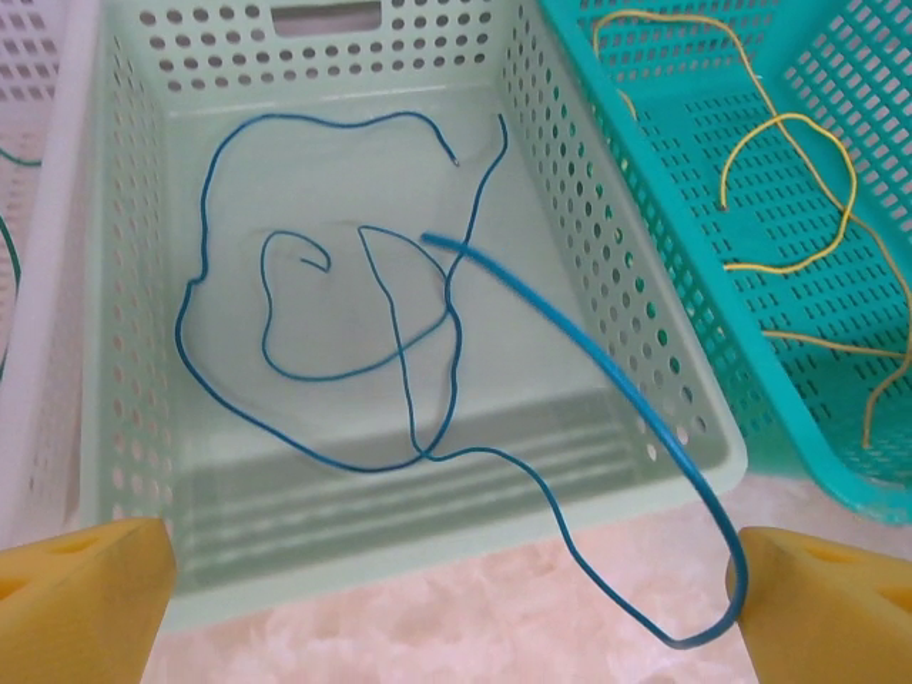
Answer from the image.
> How far across, left or right, is the pale green perforated plastic basket at (130, 285) from the jaws? Answer in centimetres.
15.2 left
> How far is the pale green perforated plastic basket at (130, 285) beyond where the jaws currently end, along the gripper axis? Answer in centimetres.
18.0
